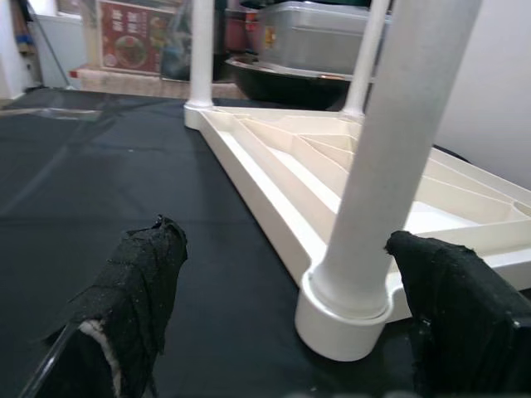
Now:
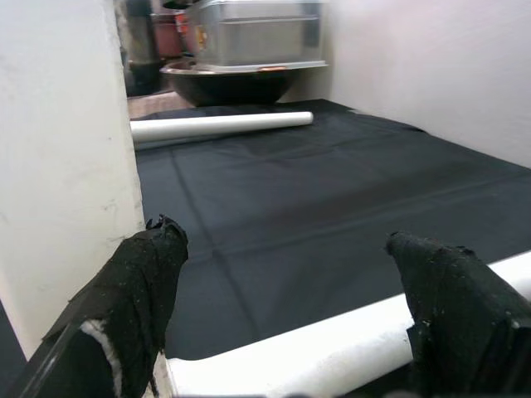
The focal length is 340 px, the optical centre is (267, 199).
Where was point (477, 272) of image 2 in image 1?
on the gripper
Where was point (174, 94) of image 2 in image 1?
[232, 85]
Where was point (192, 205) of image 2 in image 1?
hidden
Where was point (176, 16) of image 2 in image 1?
[247, 15]
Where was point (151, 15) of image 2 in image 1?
[225, 10]
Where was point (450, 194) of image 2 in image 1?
hidden
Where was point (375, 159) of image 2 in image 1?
hidden
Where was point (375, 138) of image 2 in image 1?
hidden
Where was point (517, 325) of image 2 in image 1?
on the gripper
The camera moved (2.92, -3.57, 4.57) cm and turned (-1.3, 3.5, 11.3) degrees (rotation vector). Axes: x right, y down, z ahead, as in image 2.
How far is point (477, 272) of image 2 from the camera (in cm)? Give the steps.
In image 1: it moves with the camera, so can't triangulate
Depth by eye ~ 7.2 cm
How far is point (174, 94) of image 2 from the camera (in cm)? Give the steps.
In image 1: (232, 85)
Lens distortion: small
Without the rotation = (232, 85) rotated by (1.3, -3.5, -11.3) degrees = (188, 87)
Shift in x = 188 - 174 = 14 px
Pixels from centre = 188 - 267 = -79 px
Depth = (focal length * move right - pixels from centre * move ahead) / shift = (340 * 2.92 - (-79) * 4.57) / 14 = (992.8 - (-361.03)) / 14 = 1353.83 / 14 = 96.7 cm
